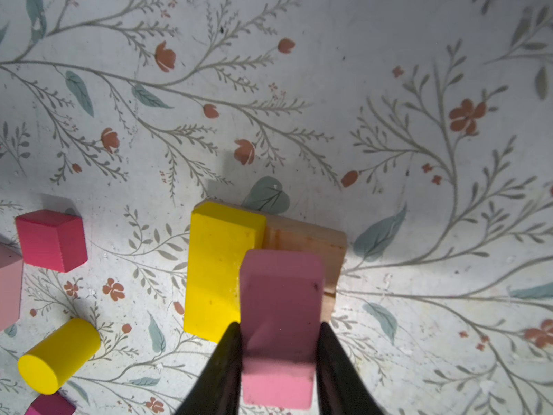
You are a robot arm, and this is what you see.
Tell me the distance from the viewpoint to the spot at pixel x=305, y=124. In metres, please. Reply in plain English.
Roughly 0.106 meters from the viewpoint.
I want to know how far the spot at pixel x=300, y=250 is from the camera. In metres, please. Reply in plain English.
The camera is 0.107 meters from the spot at pixel x=300, y=250.
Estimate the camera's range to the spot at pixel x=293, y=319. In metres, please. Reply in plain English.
Close to 0.081 meters.
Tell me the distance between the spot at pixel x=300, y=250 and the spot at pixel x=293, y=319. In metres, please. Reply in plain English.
Just about 0.032 meters.
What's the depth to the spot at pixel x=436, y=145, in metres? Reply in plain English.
That's 0.098 meters.
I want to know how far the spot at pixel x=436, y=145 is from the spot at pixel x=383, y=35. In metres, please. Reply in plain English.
Best guess: 0.048 meters.
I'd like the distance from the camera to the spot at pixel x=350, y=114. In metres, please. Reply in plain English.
The spot at pixel x=350, y=114 sits about 0.101 meters away.
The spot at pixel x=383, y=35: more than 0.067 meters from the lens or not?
yes
